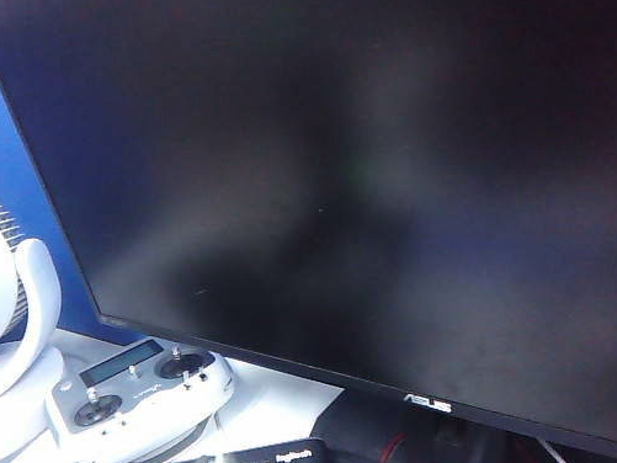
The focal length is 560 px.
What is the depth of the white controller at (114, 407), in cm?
52.4
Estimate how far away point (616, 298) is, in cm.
25.0
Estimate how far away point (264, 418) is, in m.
0.553
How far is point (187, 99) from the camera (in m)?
0.323
